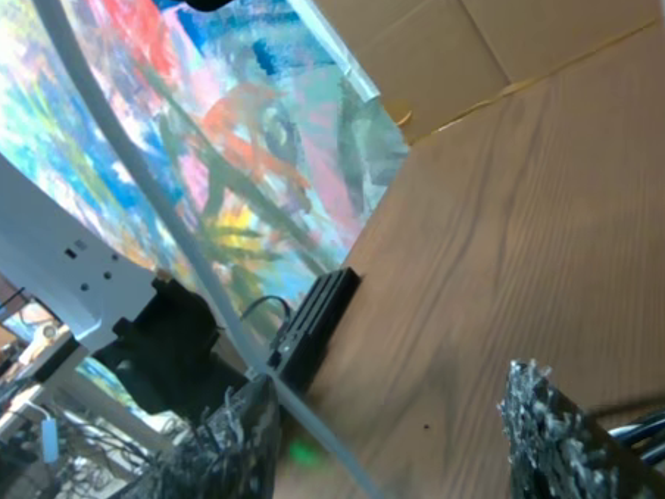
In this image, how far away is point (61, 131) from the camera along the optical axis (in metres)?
1.348

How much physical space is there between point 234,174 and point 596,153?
34.62 inches

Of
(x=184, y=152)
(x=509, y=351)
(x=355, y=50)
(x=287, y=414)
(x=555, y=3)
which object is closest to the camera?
(x=509, y=351)

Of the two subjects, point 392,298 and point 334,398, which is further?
point 392,298

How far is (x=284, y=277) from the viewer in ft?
4.484

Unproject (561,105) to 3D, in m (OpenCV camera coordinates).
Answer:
(0.282, -0.178, 0.559)

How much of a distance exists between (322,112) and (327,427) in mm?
659

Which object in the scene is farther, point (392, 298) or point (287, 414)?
point (392, 298)

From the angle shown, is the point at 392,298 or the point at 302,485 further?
the point at 392,298

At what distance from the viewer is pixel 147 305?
408mm

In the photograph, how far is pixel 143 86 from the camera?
3.572 ft

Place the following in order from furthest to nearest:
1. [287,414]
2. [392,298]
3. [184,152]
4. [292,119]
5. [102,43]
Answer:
[184,152]
[102,43]
[292,119]
[392,298]
[287,414]

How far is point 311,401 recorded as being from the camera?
45.7cm

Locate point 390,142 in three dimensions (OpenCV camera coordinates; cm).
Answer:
(11.2, -20.3, 89.6)

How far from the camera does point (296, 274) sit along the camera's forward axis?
133.5 centimetres

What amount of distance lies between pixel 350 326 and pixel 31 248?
28.9cm

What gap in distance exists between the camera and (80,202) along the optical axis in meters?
1.575

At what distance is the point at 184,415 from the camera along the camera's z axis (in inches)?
16.96

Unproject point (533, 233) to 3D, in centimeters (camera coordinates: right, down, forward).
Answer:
(18.0, -1.4, 41.1)

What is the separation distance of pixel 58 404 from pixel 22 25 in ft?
3.105

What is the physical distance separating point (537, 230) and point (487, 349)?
13.0 cm

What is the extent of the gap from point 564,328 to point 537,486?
0.870 feet

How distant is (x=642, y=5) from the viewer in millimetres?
553
